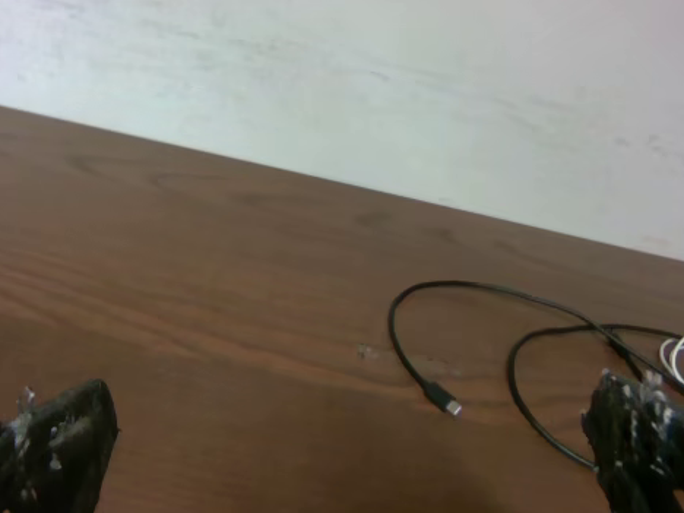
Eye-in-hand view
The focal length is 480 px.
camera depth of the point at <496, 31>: 51cm
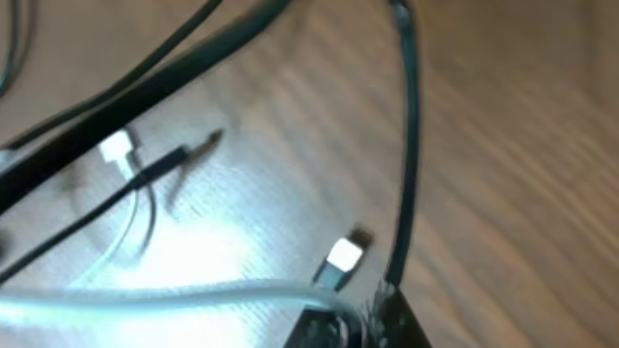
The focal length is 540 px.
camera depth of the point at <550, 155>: 25cm
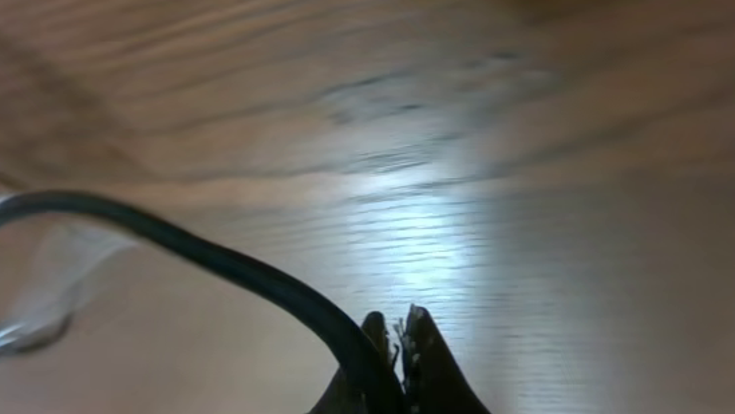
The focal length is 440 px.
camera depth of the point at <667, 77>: 14cm
